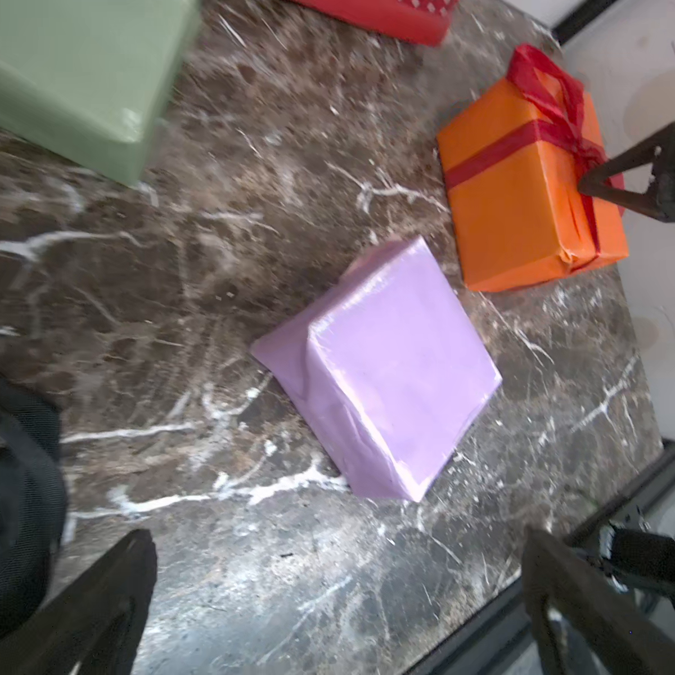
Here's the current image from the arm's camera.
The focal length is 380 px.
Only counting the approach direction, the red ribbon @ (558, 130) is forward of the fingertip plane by 0.346m.
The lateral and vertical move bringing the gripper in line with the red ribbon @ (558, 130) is 0.212m right and 0.090m up.
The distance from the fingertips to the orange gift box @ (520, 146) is 0.382m.
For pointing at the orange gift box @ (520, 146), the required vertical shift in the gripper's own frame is up.
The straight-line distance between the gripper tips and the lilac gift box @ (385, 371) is 0.154m.
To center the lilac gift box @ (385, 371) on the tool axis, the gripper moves 0.031m right and 0.040m down.
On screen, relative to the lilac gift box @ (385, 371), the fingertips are lower.
